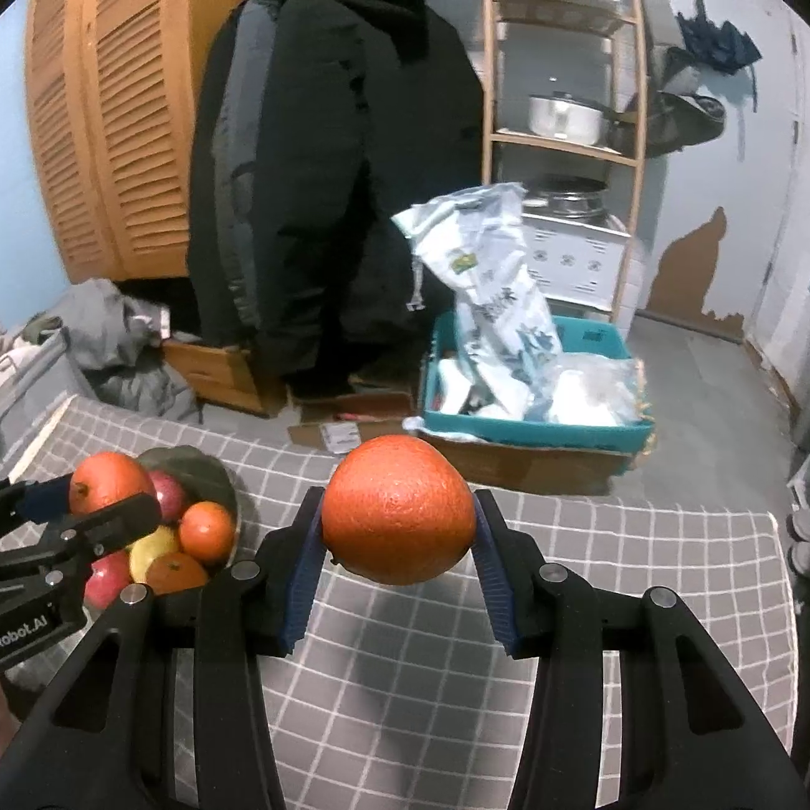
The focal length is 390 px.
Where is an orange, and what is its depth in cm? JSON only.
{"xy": [399, 518], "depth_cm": 9.1}
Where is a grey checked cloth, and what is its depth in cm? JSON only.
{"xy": [399, 704], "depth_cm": 25.4}
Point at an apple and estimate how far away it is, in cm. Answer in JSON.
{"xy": [163, 541], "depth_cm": 31.9}
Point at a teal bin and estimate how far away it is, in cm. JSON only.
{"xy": [578, 333], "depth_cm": 67.1}
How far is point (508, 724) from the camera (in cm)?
23.4
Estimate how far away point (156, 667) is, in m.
0.05
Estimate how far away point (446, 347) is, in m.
0.67
